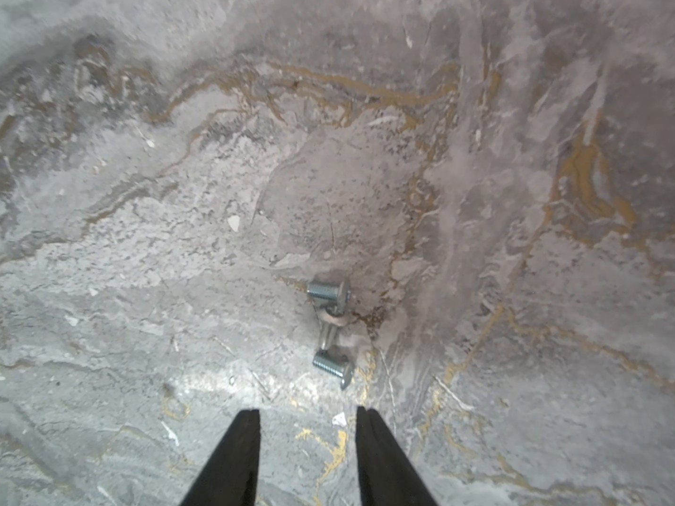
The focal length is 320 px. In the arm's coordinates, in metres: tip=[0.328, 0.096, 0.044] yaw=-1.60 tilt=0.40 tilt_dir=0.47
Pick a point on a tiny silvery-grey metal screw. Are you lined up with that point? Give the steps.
Tiny silvery-grey metal screw: pixel (339, 365)
Going straight down, the gripper lands at: (329, 369)
Error right in the picture ≈ 0.004 m
Error up in the picture ≈ 0.001 m
Picture right, in the arm's axes = (cos(yaw), sin(yaw)) = (cos(-1.60), sin(-1.60)) = (-0.029, -1.000)
Picture up, in the arm's axes = (-sin(yaw), cos(yaw)) = (1.000, -0.029)
Move = error right × picture right + error up × picture up = 0.004 × (-0.029, -1.000) + 0.001 × (1.000, -0.029) = (0.001, -0.004) m
Target = tip + move = (0.328, 0.096) + (0.001, -0.004) = (0.329, 0.092) m
Length of the move = √(0.001² + (-0.004)²) = 0.004 m
Lined up (within 0.02 m)? 0.004 < 0.02, so yes
